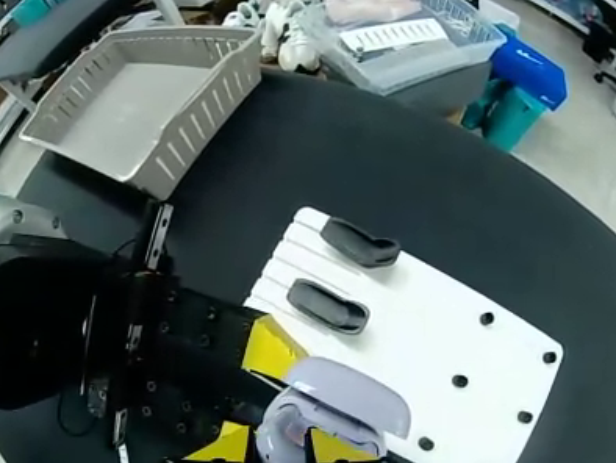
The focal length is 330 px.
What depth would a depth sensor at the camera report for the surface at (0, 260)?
82mm
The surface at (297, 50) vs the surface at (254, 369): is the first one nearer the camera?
No
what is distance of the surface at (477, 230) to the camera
300mm
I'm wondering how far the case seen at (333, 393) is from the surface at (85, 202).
434mm
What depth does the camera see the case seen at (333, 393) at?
93mm
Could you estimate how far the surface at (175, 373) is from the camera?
134mm
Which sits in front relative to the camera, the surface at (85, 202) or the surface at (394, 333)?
The surface at (394, 333)
